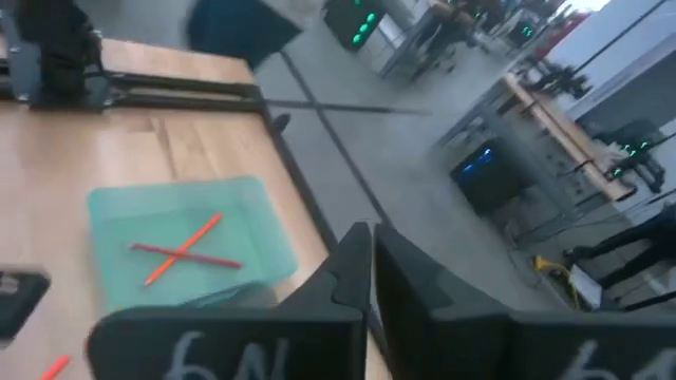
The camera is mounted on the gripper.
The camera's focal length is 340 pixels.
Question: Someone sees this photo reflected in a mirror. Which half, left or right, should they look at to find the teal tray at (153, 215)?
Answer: right

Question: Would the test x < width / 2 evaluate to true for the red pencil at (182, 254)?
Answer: yes

